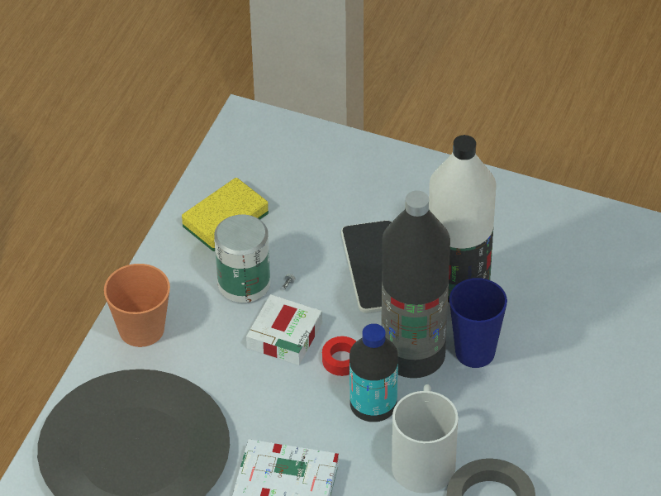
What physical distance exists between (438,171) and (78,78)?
72.74 inches

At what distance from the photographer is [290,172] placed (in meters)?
3.367

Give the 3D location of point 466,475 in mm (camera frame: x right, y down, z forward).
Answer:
(176, 295, 2976)

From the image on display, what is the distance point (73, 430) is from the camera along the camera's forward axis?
3051mm

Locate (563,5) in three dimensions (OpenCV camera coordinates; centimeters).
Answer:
(49.3, -51.2, 485.3)

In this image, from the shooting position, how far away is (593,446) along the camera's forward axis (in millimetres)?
3034

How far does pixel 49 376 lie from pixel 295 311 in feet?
3.820

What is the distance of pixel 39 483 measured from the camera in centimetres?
300.6

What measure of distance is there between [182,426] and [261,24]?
1407 millimetres

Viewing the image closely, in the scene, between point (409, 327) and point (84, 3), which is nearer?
point (409, 327)

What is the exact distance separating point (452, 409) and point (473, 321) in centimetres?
14.3

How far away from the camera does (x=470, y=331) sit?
3.054m

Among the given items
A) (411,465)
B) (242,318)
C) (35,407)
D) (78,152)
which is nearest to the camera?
(411,465)

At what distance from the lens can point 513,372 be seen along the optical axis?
3118mm

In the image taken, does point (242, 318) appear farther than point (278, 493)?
Yes

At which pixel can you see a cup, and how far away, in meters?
(477, 320), 3.132 meters

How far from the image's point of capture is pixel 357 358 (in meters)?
2.991

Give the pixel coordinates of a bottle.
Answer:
[416,287]

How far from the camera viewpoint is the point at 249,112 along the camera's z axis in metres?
3.449
